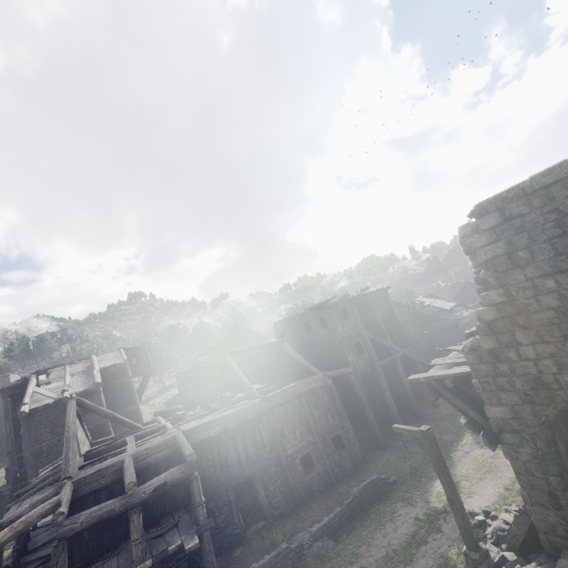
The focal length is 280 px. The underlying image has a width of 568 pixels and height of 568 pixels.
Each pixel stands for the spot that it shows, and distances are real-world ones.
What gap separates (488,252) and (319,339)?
16.2 meters

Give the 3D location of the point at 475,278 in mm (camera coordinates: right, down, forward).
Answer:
(7871, -237, 11688)

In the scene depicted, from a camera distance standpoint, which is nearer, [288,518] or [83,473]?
[83,473]

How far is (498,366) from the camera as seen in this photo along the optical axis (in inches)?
331

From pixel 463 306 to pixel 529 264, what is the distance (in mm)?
28739

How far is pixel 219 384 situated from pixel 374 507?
12.2m

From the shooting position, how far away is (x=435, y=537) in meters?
10.7

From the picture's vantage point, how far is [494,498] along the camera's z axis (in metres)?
11.7

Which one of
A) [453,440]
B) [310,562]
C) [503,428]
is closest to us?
[503,428]

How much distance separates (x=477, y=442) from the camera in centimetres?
1638

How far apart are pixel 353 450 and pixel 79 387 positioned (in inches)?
871

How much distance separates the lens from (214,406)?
17.7 m

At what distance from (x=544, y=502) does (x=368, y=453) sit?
12260mm

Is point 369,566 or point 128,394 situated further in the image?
point 128,394

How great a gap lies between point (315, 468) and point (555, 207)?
16.3 m

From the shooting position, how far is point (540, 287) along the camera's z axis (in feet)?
24.2

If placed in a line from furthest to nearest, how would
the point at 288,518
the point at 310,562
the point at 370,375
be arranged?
the point at 370,375
the point at 288,518
the point at 310,562

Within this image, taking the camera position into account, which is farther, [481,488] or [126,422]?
[126,422]

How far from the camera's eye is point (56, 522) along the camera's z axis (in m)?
9.66

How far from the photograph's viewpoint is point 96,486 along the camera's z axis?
471 inches

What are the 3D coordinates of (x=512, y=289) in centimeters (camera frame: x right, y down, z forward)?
(631, 16, 784)

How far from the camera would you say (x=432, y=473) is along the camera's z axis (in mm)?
14648

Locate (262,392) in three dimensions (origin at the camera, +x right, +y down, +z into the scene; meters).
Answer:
(-1.44, 7.20, 18.81)
